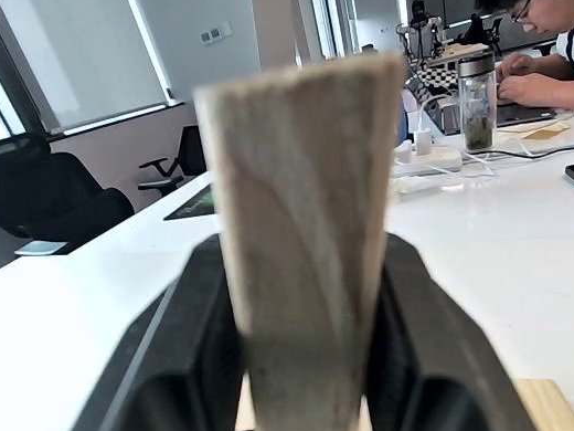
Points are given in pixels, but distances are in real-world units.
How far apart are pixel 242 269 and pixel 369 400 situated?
0.04m

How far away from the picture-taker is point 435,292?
61mm

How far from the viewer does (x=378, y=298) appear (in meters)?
0.06

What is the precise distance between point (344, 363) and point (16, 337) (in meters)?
0.57

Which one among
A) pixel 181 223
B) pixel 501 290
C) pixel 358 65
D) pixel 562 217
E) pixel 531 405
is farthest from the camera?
pixel 181 223

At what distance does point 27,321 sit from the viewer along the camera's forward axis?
50.5cm

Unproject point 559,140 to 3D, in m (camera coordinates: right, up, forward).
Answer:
(0.505, 0.138, 0.614)

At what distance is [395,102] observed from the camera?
0.05m

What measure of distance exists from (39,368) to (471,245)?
1.734 ft

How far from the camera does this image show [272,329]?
6.2cm

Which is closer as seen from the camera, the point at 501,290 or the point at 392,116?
the point at 392,116

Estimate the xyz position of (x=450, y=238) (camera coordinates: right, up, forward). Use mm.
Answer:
(209, -29, 423)

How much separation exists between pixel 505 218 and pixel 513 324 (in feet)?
0.66

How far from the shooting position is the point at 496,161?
605mm

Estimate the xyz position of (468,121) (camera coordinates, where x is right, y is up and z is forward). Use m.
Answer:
(0.357, 0.185, 0.656)

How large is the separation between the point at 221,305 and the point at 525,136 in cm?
80.8

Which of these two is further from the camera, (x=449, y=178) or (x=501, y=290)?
(x=449, y=178)

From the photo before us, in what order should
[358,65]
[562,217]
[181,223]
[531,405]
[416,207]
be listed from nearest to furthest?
[358,65], [531,405], [562,217], [416,207], [181,223]

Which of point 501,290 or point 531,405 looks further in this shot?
point 501,290

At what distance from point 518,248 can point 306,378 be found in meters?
0.40

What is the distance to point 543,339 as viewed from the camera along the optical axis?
0.26 m

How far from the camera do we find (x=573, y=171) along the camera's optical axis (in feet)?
1.56

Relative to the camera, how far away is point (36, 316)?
1.669 feet
